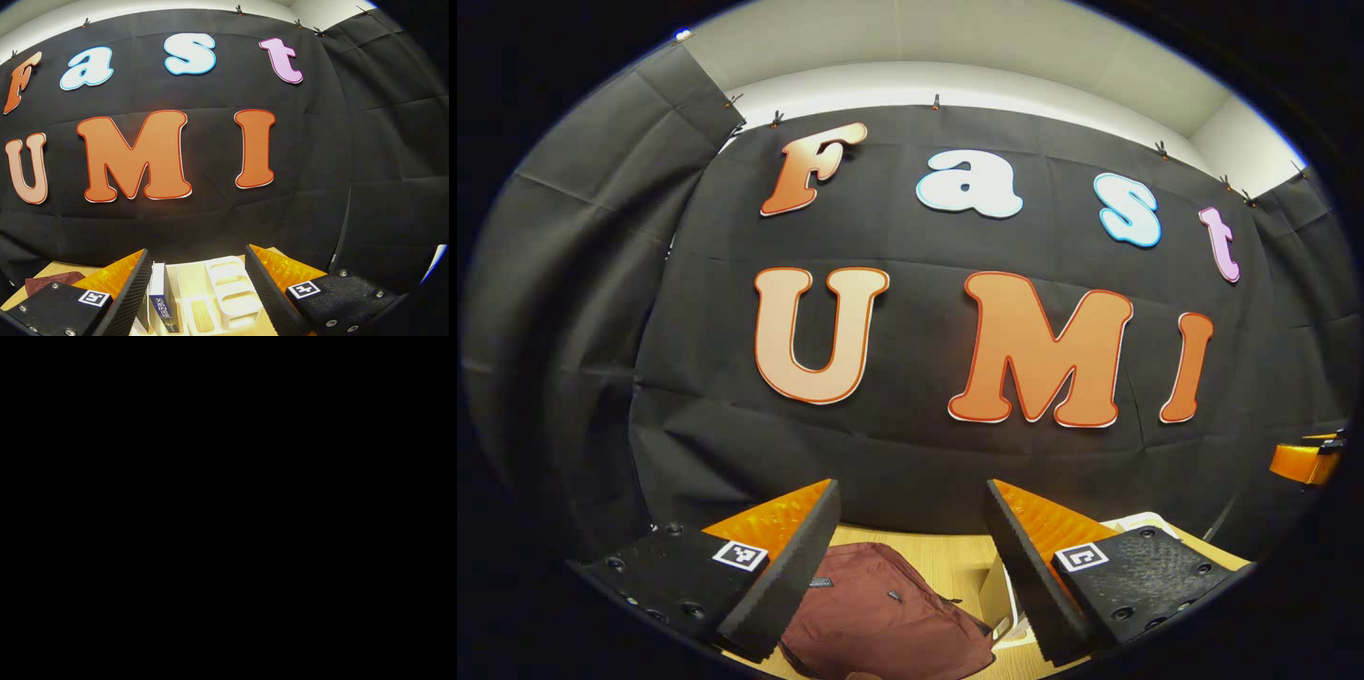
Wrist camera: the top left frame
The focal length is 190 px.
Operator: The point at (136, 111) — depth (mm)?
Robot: Approximately 592 millimetres.
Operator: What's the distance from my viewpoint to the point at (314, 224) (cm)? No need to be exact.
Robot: Roughly 85 centimetres from the viewpoint.
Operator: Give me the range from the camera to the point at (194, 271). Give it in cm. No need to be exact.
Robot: Around 46 centimetres.
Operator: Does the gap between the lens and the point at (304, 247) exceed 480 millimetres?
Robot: Yep
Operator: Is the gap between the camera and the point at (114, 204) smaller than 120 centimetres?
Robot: Yep
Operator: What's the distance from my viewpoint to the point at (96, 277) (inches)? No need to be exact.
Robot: Estimated at 3 inches.
